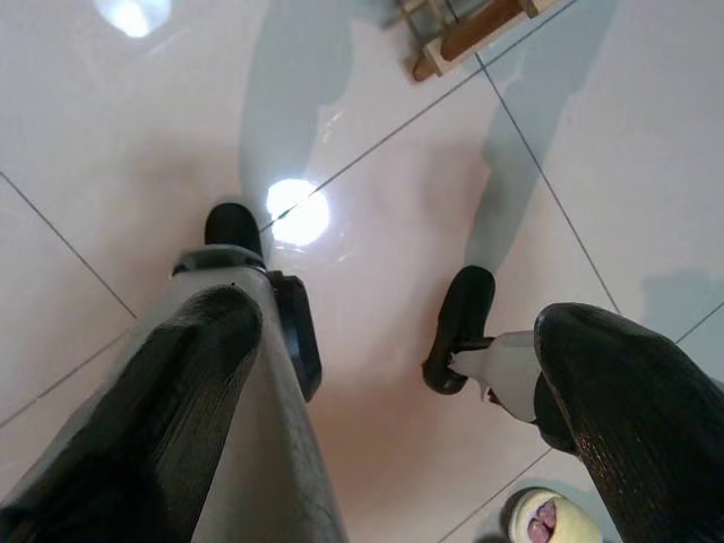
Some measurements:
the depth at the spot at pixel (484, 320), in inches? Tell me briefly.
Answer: 26.4 in, roughly.
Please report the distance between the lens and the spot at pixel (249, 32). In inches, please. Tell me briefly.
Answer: Roughly 21.5 in from the viewpoint.
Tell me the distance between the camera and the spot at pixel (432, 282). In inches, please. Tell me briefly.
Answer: 26.5 in from the camera.
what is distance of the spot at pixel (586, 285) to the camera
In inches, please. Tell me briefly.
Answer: 28.5 in from the camera.
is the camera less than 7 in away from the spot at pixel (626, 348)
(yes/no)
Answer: yes
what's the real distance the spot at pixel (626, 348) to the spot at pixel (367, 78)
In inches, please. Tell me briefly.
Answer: The distance is about 23.0 in.
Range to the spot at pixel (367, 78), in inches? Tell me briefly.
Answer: I'd say 23.4 in.
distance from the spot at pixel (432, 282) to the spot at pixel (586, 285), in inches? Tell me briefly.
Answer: Best guess: 10.0 in.
